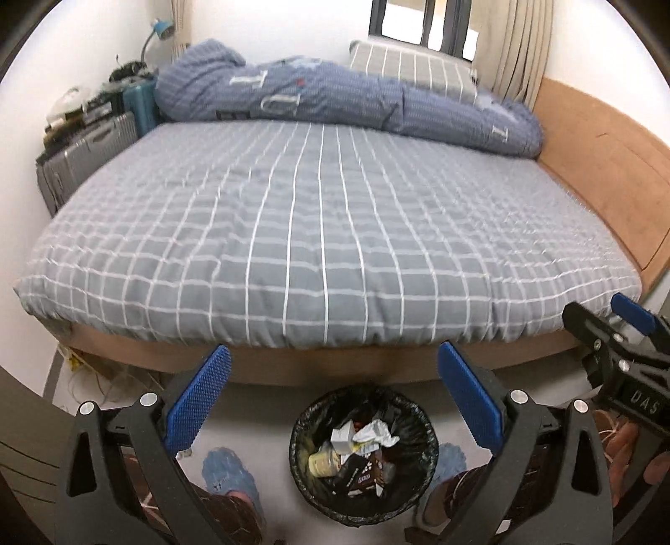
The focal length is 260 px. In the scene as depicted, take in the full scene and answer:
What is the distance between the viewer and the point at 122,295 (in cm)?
26.7

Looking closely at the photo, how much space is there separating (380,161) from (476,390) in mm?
646

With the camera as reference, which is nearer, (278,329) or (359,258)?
(278,329)

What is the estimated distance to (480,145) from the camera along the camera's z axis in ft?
3.06

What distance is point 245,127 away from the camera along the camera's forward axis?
78.9cm

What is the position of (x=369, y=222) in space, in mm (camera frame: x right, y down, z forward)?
(59, -84, 406)

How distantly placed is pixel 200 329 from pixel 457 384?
294 millimetres

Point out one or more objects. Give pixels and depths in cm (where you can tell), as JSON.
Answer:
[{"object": "black liner", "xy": [364, 455], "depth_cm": 48.7}, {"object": "grey checked sheet", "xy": [318, 235], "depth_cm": 36.6}, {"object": "rolled blue duvet", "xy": [335, 97], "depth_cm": 78.0}, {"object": "wooden headboard", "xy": [607, 168]}]

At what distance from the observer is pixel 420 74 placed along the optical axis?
85.4cm

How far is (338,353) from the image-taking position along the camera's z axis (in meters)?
0.36

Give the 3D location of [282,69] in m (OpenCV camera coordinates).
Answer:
(-0.195, -0.801, 0.753)

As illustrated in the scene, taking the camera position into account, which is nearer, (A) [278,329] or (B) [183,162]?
(A) [278,329]

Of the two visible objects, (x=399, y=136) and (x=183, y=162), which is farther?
(x=399, y=136)

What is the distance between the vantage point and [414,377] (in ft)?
1.55

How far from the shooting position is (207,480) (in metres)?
0.44

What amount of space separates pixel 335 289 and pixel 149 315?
0.25 m

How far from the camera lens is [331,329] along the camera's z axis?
29.8 centimetres

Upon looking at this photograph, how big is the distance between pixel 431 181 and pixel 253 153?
45.3 centimetres
